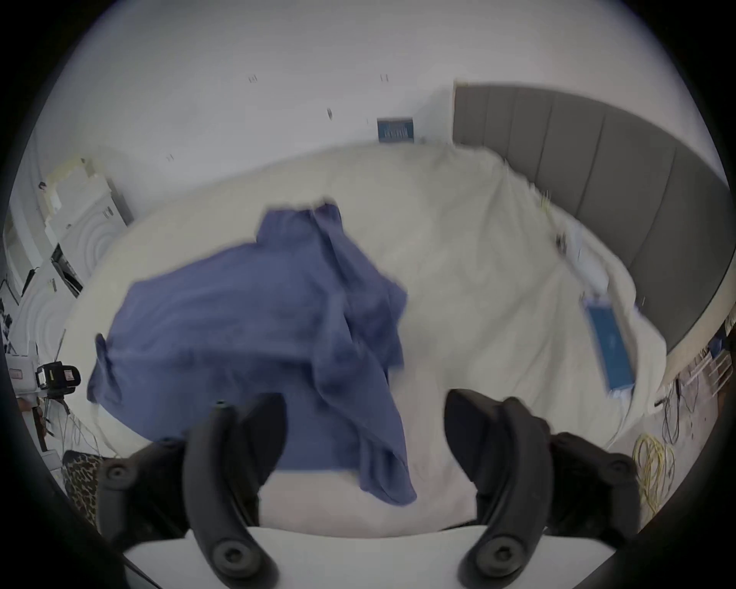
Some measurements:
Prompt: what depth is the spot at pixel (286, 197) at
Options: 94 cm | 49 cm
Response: 49 cm

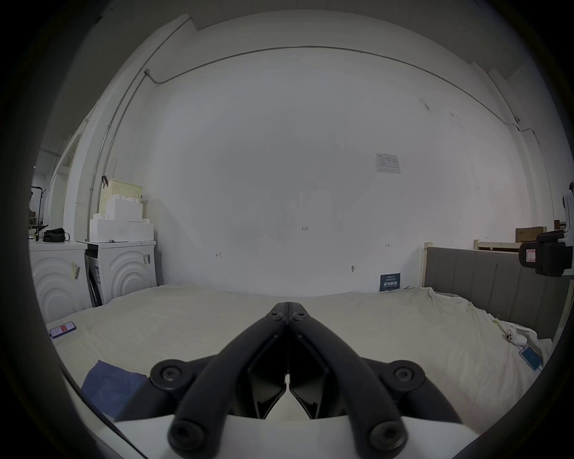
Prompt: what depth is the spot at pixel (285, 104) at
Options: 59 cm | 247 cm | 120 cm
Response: 120 cm

